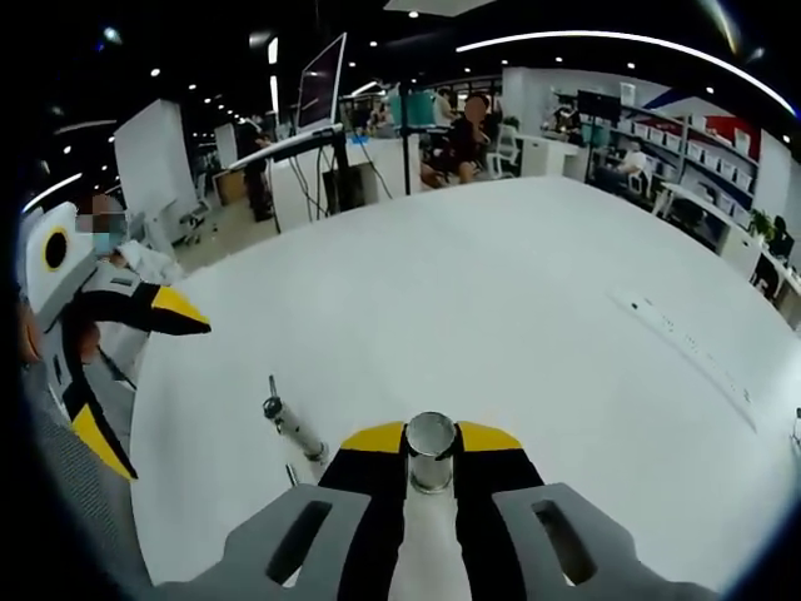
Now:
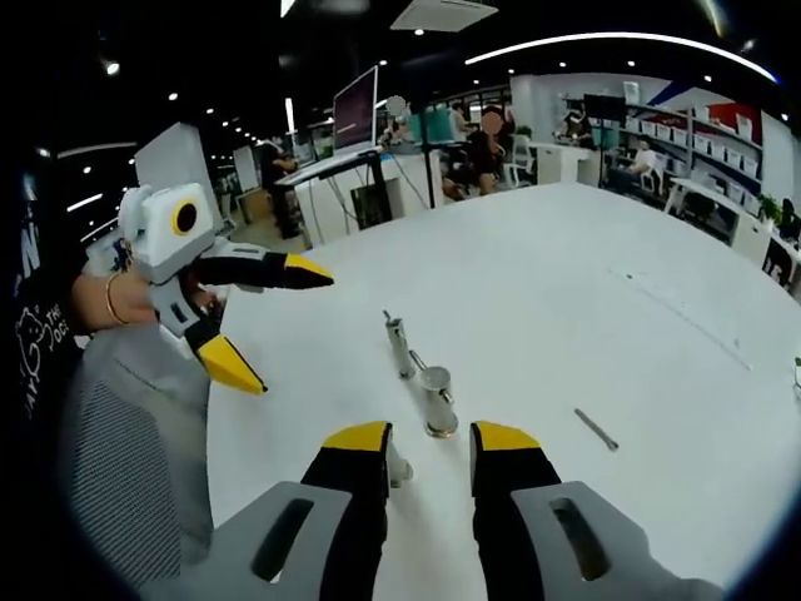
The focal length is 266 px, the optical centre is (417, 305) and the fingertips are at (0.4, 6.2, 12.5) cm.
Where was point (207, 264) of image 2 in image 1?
[87, 300]
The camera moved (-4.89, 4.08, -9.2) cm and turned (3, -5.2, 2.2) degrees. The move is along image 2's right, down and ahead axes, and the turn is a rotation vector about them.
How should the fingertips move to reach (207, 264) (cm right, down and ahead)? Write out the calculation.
Same point in image 1: (87, 300)
Lens distortion: too large to triangulate
Depth ≈ 17.7 cm
Right of the camera ≈ -18.5 cm
Down from the camera ≈ -3.6 cm
Offset = (right, down, depth) - fingertips = (-18.5, -3.6, 17.7) - (0.4, 6.2, 12.5) = (-18.9, -9.8, 5.2) cm
Between the fingers? no
